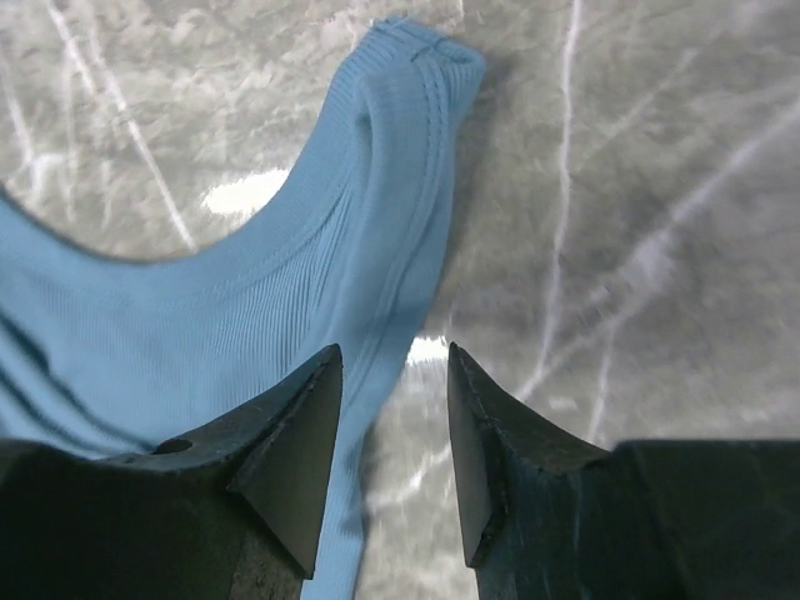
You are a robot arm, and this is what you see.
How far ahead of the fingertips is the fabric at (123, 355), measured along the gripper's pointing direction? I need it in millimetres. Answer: ~30 millimetres
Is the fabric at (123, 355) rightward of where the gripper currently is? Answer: no
